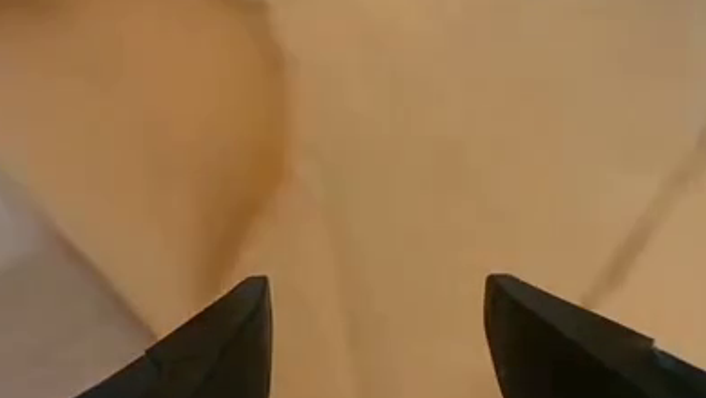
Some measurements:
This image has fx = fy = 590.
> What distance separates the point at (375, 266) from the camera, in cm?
~23.1 cm
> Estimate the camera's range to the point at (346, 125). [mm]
~227 mm
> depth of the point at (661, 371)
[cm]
~6.9 cm
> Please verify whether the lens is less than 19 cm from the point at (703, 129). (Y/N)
N
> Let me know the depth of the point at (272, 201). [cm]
~20.8 cm
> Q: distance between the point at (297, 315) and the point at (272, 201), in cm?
~4.2 cm
